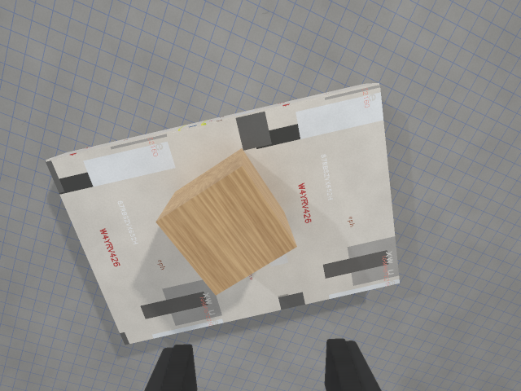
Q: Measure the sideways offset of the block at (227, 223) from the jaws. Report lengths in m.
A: Around 0.014 meters left.
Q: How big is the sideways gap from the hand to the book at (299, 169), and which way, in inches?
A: Just about 1.0 inches right.
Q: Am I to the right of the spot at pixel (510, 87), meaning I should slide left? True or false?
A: False.
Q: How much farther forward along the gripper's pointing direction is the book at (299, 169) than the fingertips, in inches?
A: 4.0 inches ahead.
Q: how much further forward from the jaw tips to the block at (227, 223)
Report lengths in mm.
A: Estimated 52 millimeters.
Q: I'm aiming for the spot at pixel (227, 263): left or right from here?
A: Left, no doubt.
